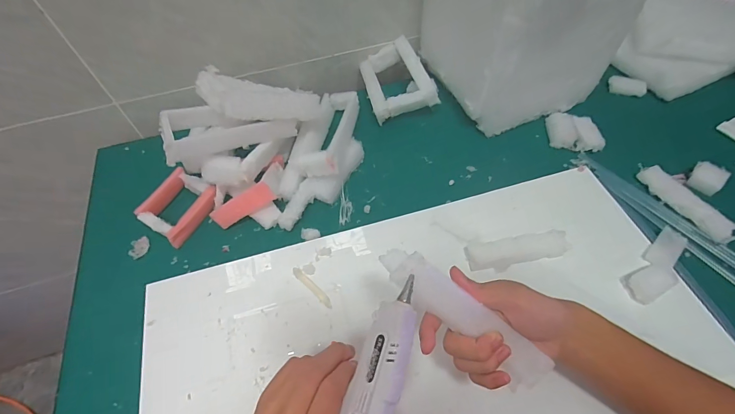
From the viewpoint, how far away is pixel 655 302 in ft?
1.263

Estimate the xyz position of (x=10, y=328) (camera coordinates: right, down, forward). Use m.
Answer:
(-1.084, 0.370, 1.073)

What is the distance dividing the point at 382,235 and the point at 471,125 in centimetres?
24.2

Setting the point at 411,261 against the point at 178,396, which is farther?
the point at 178,396

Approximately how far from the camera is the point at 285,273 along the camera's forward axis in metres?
0.422

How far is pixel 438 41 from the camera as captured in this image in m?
0.559

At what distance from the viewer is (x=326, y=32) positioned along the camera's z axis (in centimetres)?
57.3

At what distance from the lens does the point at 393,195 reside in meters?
0.497

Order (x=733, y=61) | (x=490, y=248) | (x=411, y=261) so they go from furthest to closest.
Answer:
(x=733, y=61) > (x=490, y=248) > (x=411, y=261)

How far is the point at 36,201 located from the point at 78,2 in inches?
15.82

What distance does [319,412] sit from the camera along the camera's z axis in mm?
246

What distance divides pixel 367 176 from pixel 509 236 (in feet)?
0.687

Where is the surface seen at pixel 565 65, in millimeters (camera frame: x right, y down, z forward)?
(278, -200, 498)

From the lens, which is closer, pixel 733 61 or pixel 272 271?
pixel 272 271

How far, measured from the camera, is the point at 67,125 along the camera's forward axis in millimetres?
554

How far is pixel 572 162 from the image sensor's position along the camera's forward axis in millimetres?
516

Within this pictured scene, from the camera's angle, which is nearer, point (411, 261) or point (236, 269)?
point (411, 261)

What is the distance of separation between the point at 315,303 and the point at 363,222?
12.5cm

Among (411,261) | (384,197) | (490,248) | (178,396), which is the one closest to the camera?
(411,261)

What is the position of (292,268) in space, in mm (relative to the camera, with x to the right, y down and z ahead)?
(-90, 74, 425)

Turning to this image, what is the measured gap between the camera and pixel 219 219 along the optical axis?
464mm

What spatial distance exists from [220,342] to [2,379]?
1.286m

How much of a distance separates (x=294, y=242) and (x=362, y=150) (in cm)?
17.3
